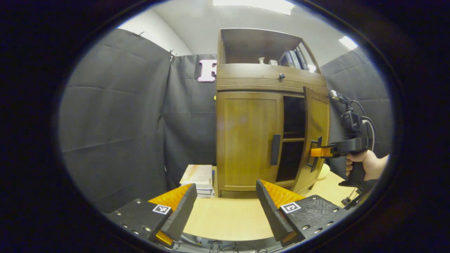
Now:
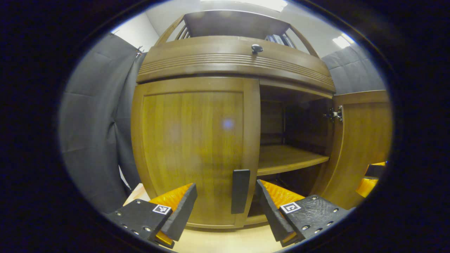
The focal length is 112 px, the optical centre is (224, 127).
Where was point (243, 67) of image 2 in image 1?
[274, 87]
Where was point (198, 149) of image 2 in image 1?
[256, 126]
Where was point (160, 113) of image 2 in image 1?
[237, 109]
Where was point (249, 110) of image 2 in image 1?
[278, 108]
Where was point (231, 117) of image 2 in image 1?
[270, 111]
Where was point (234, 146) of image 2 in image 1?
[272, 124]
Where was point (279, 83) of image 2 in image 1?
[292, 95]
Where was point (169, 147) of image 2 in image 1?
[242, 125]
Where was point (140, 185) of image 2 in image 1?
[189, 164]
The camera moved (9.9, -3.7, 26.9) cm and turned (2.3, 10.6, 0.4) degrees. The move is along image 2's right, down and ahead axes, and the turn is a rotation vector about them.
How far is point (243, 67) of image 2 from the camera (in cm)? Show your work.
Match in image 1: (274, 87)
Lens distortion: too large to triangulate
Depth by eye ≈ 21.1 cm
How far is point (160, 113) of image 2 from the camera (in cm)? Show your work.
Match in image 1: (237, 109)
Lens distortion: too large to triangulate
Depth by eye ≈ 20.3 cm
